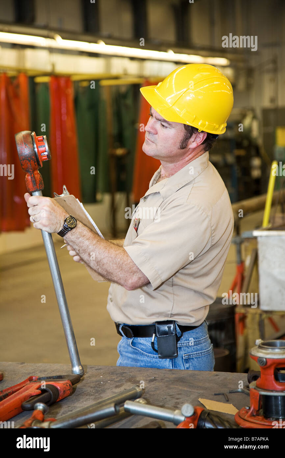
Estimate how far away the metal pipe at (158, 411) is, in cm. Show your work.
Opposite edges: (124, 403), (184, 420)
Real span ≈ 16.5 cm
Span in the image = √((184 - 124)² + (420 - 403)²) = 62 px
Focal length ≈ 510 px
Distance = focal length × real span / span in the image = 510 × 16.5 / 62 = 135.7 cm
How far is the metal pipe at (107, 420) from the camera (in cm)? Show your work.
Opposite edges: (87, 428), (124, 410)
Real span ≈ 11.2 cm
Span in the image = √((124 - 87)² + (428 - 410)²) = 41 px
Distance = focal length × real span / span in the image = 510 × 11.2 / 41 = 139.3 cm
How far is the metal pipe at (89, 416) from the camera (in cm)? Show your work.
Opposite edges: (51, 428), (119, 409)
Real span ≈ 18.4 cm
Span in the image = √((119 - 51)² + (428 - 409)²) = 71 px
Distance = focal length × real span / span in the image = 510 × 18.4 / 71 = 132.2 cm
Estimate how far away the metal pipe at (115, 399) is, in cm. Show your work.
Opposite edges: (58, 420), (142, 385)
Real span ≈ 26.7 cm
Span in the image = √((142 - 58)² + (420 - 385)²) = 91 px
Distance = focal length × real span / span in the image = 510 × 26.7 / 91 = 149.6 cm
